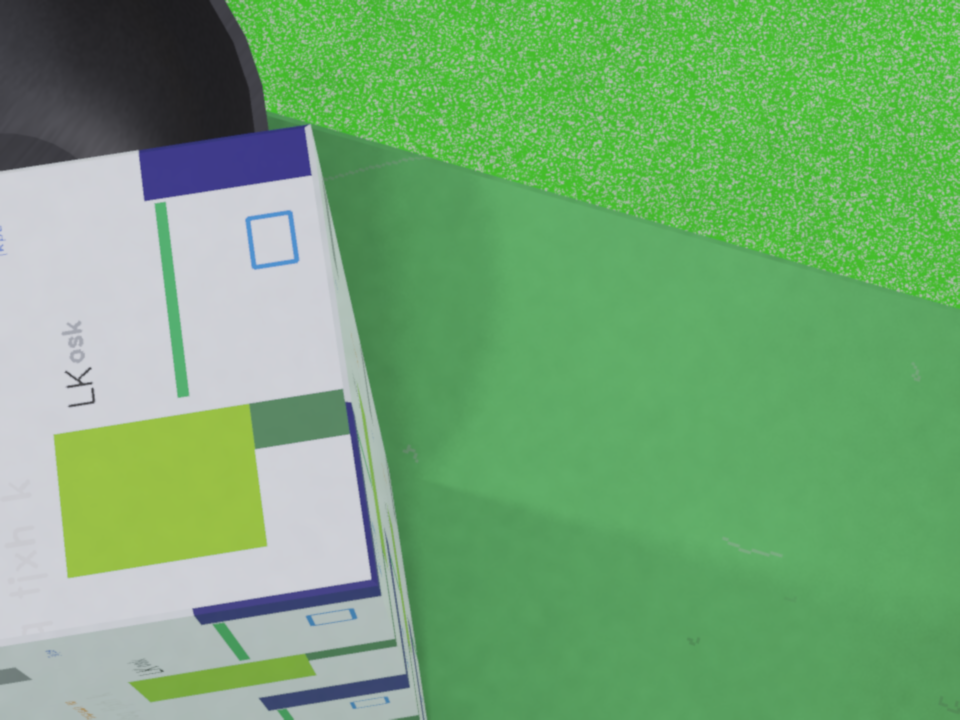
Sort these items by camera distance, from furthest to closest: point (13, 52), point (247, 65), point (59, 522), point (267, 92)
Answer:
point (267, 92)
point (13, 52)
point (247, 65)
point (59, 522)

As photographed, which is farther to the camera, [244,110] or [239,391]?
[244,110]

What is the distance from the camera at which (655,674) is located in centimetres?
44.4

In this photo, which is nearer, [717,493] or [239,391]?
[239,391]

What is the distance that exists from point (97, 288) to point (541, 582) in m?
0.197

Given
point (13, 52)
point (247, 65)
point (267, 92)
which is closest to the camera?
point (247, 65)

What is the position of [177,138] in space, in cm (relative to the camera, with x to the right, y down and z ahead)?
(-7.0, -5.1, 46.9)

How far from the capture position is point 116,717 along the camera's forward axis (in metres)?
0.324

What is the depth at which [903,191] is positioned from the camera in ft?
4.413

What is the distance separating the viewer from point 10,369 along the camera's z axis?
0.272m

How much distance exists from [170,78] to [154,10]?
1.6 centimetres

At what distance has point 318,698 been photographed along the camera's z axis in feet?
1.107

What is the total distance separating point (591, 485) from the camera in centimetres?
45.8

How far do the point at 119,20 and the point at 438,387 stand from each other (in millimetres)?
113

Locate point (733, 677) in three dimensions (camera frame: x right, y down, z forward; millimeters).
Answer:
(56, 70, 444)

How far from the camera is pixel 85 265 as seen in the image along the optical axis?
276 mm

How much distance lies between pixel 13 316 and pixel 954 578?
25.0 centimetres

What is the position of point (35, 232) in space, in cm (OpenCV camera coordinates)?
(-6.1, -1.7, 27.8)

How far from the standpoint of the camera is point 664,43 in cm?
138.2

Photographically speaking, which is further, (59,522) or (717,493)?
(717,493)

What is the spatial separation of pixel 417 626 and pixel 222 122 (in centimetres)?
12.1

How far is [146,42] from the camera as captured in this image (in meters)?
0.468

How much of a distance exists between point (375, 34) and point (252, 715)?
1083mm
